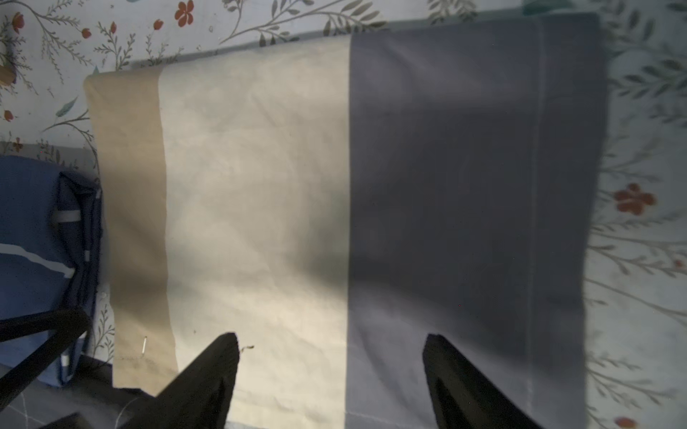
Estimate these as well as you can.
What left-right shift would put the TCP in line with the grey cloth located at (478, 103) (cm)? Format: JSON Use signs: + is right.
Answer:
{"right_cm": 6.4}
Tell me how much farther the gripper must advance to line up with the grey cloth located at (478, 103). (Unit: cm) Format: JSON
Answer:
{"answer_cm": 5.8}
